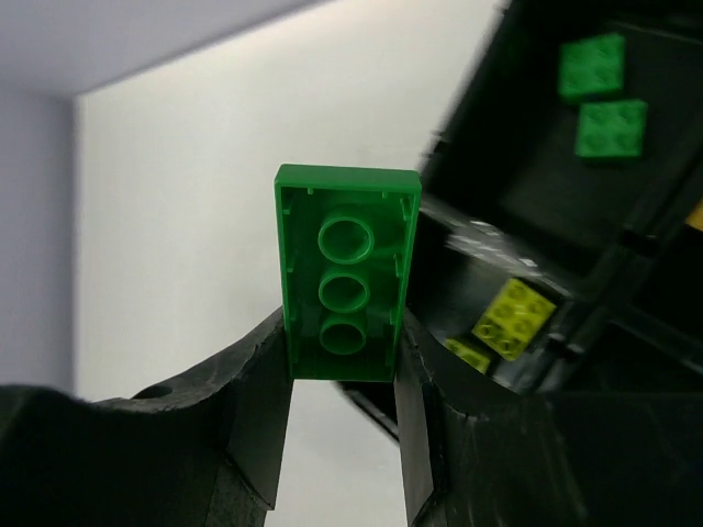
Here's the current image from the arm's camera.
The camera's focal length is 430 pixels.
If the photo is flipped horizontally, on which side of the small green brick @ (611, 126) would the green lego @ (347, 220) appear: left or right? Right
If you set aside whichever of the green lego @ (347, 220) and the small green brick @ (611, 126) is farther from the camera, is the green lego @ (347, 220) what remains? Yes
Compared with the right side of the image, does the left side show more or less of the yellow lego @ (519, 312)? Less
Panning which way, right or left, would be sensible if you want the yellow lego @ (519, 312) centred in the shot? Right
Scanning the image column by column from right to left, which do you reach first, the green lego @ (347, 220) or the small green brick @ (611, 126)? The small green brick
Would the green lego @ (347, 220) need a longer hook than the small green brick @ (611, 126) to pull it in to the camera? No
